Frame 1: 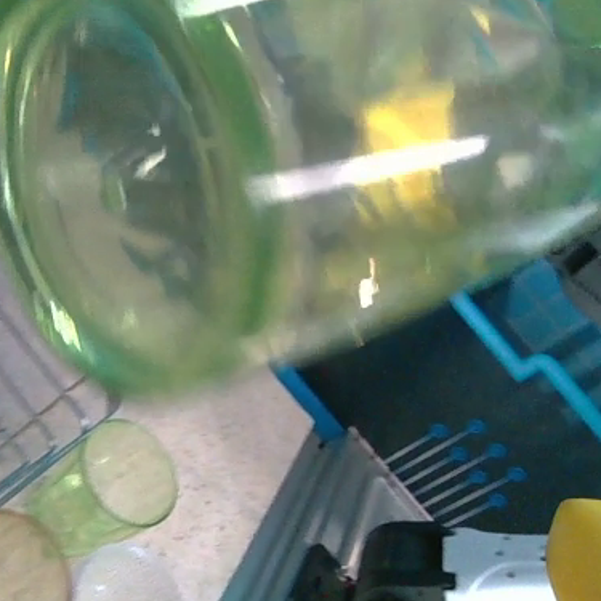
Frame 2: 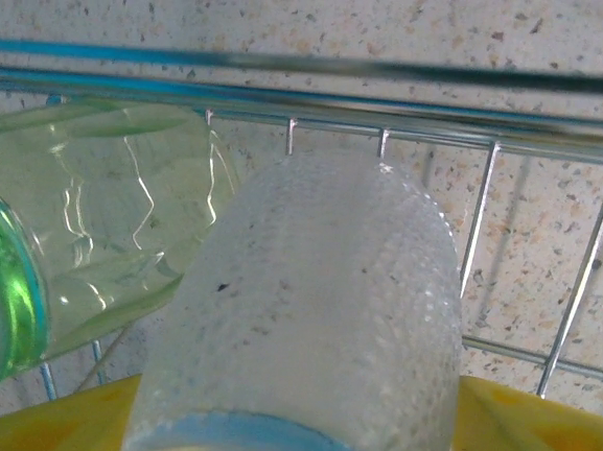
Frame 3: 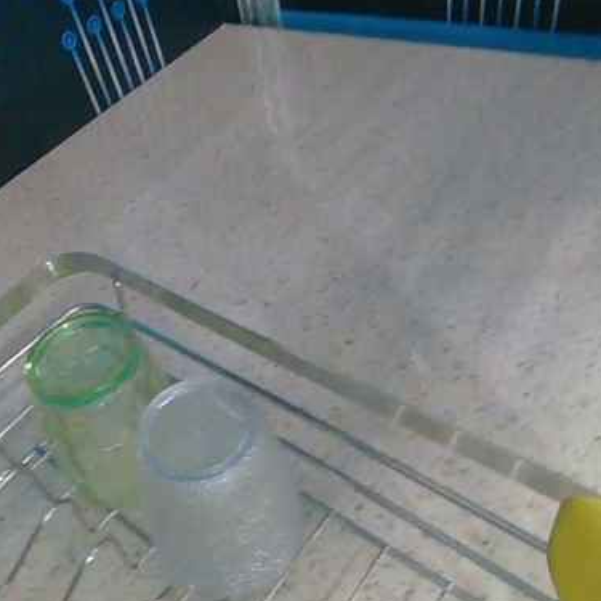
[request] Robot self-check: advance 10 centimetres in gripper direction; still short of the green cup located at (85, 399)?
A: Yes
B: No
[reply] A
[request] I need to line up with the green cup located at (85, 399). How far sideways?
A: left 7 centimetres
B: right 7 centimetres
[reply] A
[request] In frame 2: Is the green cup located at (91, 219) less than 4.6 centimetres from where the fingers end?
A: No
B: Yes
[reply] A
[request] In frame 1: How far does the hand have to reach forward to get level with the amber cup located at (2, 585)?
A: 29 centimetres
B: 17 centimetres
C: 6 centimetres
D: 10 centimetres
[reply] B
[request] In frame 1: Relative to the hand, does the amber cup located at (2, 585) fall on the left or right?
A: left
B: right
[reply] A
